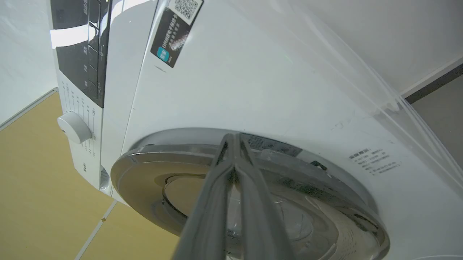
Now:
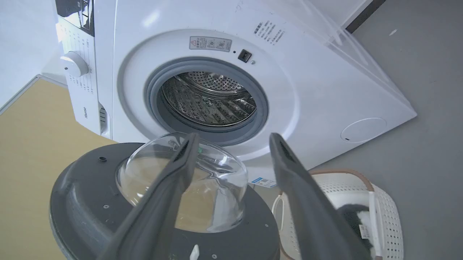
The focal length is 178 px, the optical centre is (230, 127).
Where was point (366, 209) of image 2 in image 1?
out of view
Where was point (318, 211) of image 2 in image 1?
on the gripper
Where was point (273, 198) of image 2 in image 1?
out of view
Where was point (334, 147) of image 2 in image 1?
out of view
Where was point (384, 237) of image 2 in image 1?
out of view
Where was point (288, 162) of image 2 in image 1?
on the gripper
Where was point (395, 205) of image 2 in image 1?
out of view
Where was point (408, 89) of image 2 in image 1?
out of view
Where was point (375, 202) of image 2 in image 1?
out of view
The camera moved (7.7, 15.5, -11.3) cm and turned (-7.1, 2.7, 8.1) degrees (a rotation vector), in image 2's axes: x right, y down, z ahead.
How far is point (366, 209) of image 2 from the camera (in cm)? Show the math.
Same point in image 1: out of view, so can't triangulate
Estimated depth ~ 40.6 cm
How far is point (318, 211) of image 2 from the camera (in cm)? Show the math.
Same point in image 1: it moves with the camera, so can't triangulate
Estimated depth ~ 6.5 cm
